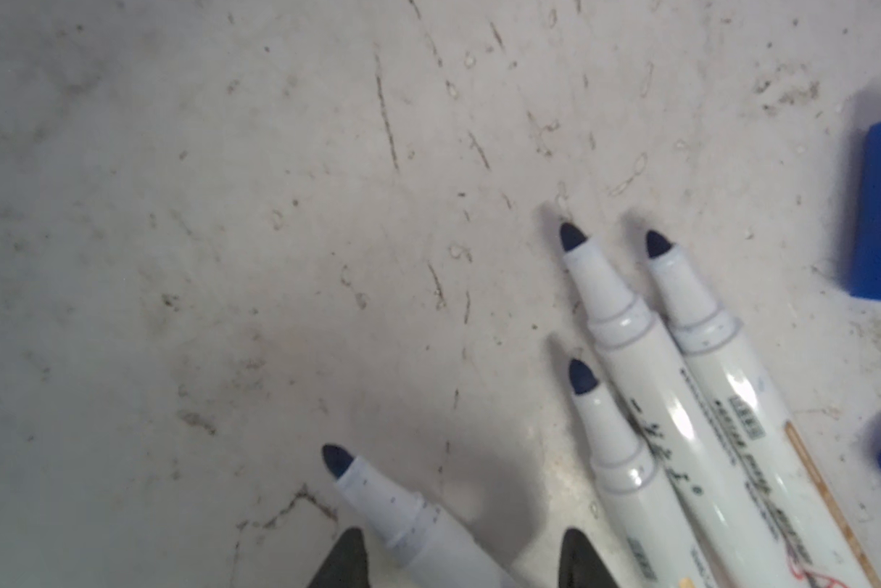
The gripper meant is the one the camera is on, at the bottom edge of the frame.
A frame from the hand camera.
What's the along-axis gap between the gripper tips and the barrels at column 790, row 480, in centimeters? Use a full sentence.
The remaining forward travel before the fingers are even with the barrels at column 790, row 480 is 0.8 centimeters.
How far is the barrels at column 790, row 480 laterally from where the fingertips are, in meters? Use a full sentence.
Compared with the fingertips, the barrels at column 790, row 480 sits off to the side by 0.065 meters to the right.
